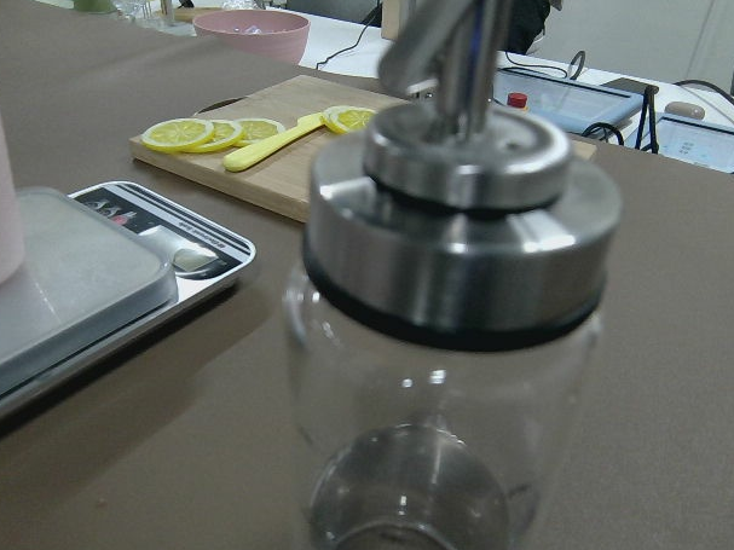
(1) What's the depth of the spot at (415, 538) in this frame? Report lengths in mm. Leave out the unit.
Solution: 117
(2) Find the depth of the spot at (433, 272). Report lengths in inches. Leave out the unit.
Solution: 3.0
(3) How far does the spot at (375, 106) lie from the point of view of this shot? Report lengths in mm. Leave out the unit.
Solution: 545
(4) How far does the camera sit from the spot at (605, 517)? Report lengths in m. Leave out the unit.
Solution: 0.222
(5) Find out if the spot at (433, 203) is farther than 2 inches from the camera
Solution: Yep
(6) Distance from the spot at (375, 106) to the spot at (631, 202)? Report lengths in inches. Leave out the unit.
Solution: 9.9
